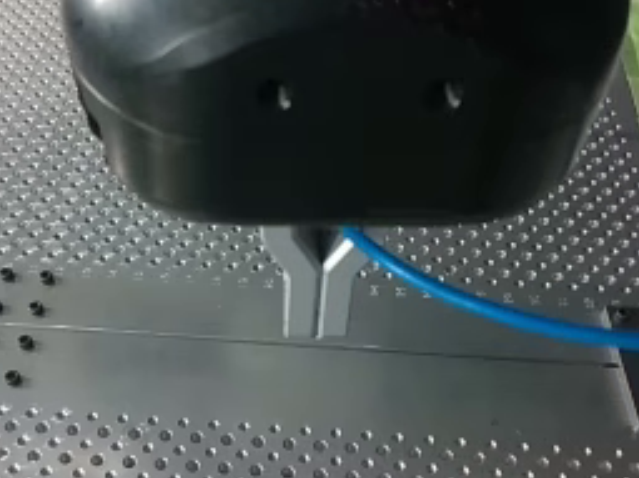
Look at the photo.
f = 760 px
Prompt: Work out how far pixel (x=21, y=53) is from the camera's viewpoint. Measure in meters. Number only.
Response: 0.756

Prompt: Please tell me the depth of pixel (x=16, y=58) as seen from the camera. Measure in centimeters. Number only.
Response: 74.9

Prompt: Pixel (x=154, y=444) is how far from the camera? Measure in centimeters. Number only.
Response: 47.3

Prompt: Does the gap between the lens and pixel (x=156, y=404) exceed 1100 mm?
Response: No.

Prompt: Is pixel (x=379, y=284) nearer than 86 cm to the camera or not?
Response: Yes.

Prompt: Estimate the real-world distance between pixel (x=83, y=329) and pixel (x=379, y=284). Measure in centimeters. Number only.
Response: 22.2

